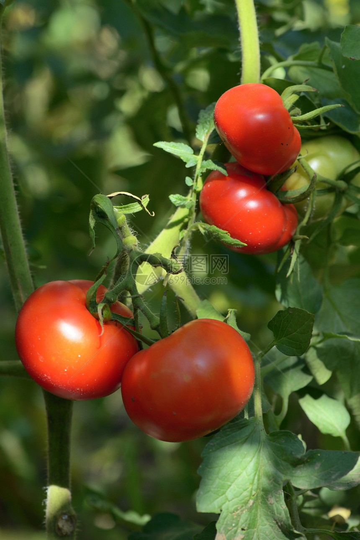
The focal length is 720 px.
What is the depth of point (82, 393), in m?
0.404
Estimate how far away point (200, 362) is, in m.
0.375
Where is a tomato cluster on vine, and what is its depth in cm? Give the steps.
Location: (145, 377)
Opposite edges: (16, 325), (248, 399)
Apparent size = sqrt((248 - 16)^2 + (399 - 325)^2) = 244 px
Real size: about 13.1 cm
Distance = focal length * real size / apparent size = 720 * 13.1 / 244 = 38.7 cm
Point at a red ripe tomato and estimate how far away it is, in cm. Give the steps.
Location: (188, 381)
Opposite edges: (130, 417), (246, 347)
Apparent size = sqrt((246 - 130)^2 + (417 - 347)^2) = 135 px
Real size: about 7.1 cm
Distance = focal length * real size / apparent size = 720 * 7.1 / 135 = 37.9 cm
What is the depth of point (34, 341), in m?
0.402
